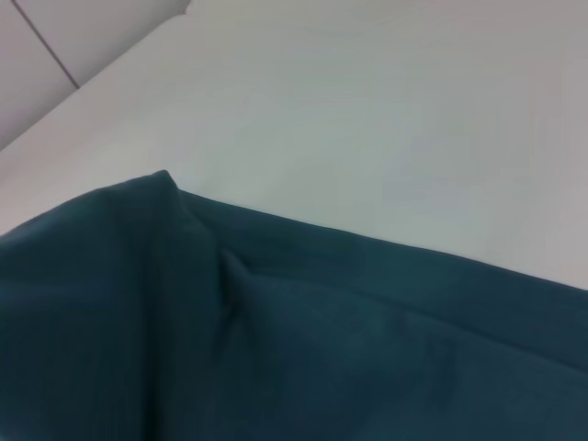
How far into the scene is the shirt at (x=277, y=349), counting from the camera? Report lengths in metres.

About 0.310m

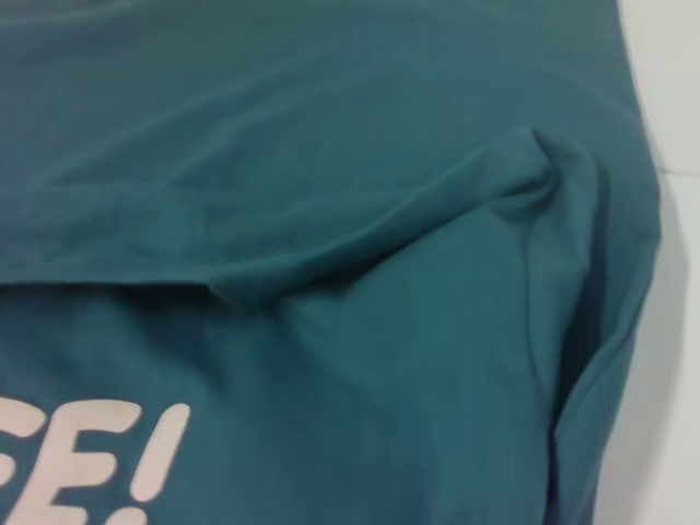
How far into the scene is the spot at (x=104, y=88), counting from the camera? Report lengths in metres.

About 0.407m

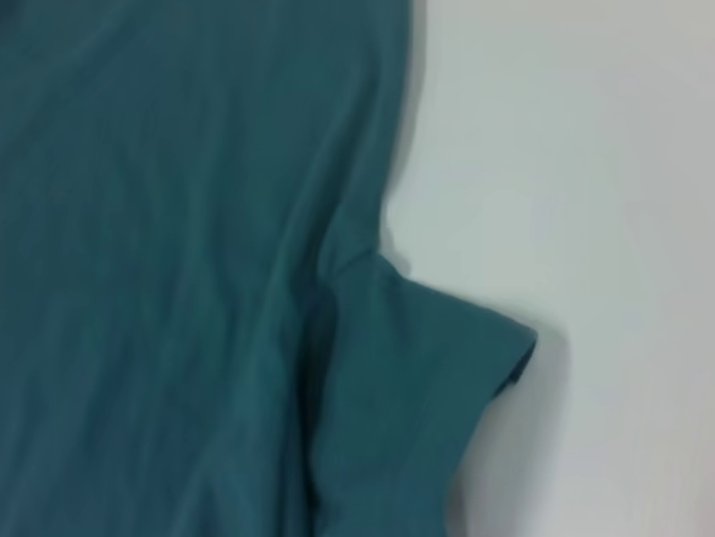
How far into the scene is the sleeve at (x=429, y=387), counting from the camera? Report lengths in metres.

About 0.300m

